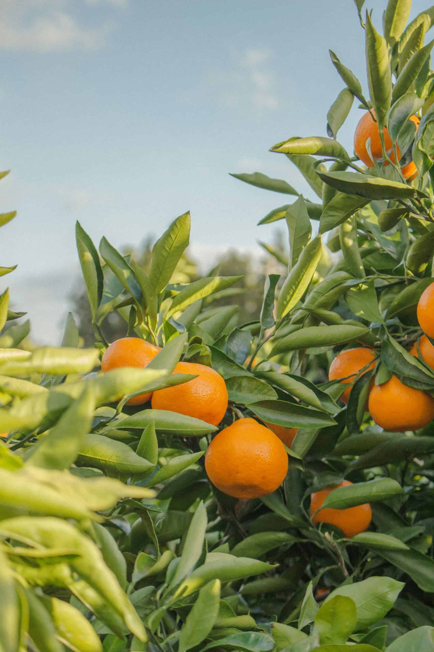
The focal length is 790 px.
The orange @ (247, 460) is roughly 7.0 centimetres across.
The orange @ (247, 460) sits 65.9 centimetres from the camera.
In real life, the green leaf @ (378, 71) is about 9.5 centimetres long.
